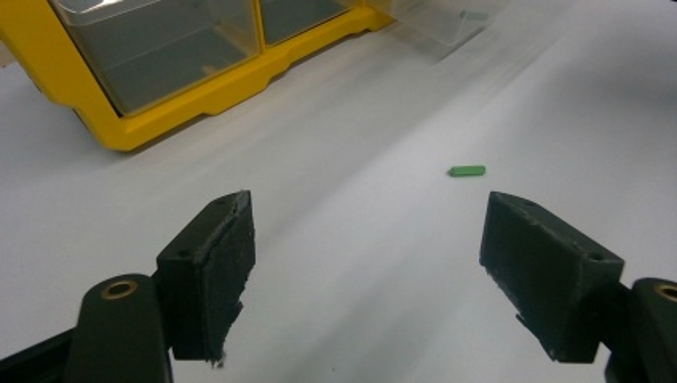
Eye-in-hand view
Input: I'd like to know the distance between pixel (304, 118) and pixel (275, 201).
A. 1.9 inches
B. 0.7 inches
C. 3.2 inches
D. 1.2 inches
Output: C
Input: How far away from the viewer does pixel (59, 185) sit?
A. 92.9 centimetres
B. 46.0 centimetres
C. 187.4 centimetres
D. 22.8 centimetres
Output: D
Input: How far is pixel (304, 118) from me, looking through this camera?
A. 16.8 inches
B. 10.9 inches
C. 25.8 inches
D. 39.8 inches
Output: B
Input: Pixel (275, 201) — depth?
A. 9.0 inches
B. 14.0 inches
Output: A
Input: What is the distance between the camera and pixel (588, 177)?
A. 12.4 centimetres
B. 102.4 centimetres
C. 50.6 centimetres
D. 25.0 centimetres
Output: D
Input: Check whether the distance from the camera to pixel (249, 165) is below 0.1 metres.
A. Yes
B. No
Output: B
